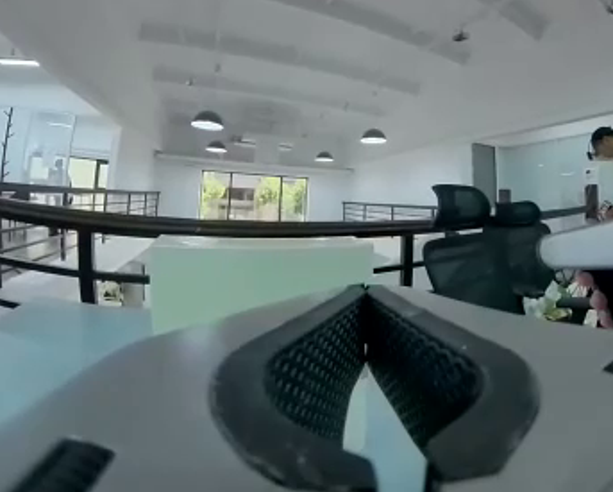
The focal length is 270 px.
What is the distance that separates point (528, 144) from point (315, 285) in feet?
20.96

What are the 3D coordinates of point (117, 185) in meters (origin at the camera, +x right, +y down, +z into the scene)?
(-3.670, -0.922, 4.790)

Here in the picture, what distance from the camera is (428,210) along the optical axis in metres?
5.42

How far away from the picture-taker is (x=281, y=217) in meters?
7.08

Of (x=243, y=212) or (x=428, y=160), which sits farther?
(x=243, y=212)

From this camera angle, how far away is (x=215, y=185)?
668.4 cm

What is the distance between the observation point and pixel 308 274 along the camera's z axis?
317 millimetres

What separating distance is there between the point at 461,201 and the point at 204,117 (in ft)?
13.02

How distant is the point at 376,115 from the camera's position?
6069 mm

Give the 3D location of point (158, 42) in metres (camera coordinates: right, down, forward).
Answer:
(-2.621, -3.044, 3.410)

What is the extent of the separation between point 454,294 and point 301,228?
0.65m

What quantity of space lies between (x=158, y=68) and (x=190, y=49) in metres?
1.18

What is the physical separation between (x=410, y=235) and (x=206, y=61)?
5.00 meters

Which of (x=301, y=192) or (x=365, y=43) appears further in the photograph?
(x=301, y=192)

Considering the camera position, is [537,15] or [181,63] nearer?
[537,15]

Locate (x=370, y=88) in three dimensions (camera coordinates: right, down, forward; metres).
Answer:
(1.278, -3.244, 4.835)

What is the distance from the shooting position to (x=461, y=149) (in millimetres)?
4458

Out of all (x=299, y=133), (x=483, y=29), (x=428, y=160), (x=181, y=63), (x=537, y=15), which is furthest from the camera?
(x=299, y=133)

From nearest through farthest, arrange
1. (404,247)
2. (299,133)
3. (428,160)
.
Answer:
(404,247), (428,160), (299,133)

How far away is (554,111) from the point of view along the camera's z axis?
238.0 cm

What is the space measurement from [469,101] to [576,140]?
7.782 feet

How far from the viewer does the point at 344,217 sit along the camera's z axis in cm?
741.4

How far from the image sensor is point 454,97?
4036 mm
